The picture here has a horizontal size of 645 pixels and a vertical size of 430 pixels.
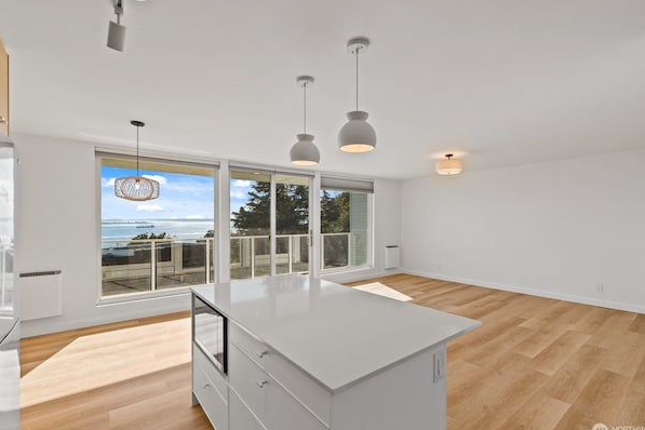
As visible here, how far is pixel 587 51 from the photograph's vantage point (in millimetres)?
1758

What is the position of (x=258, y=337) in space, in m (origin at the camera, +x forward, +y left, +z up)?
(1.28, 0.27, -0.53)

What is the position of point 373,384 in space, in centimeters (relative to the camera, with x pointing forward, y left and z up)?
(105, -18, -60)

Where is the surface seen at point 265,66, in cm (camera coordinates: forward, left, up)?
(194, 36, 95)

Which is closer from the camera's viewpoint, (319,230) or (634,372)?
(634,372)

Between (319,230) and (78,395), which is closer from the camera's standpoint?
(78,395)

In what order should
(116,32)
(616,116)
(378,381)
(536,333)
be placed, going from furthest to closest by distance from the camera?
(536,333)
(616,116)
(116,32)
(378,381)

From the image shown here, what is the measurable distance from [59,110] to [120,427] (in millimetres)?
2627

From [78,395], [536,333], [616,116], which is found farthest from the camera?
[536,333]

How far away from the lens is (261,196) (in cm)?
520

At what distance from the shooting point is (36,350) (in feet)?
10.0

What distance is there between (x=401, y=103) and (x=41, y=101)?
295 centimetres

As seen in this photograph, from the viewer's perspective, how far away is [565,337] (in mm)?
3286

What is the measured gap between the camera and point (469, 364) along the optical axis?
8.91 ft

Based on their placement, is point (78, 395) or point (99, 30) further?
point (78, 395)

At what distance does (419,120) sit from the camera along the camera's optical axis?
2.97m

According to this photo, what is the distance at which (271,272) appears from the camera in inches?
206

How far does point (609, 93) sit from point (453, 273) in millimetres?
4497

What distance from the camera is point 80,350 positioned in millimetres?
3057

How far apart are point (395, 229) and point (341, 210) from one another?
1.60 meters

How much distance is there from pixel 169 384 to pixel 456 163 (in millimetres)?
4401

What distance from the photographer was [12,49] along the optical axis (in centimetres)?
174

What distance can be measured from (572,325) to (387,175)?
3.99 metres
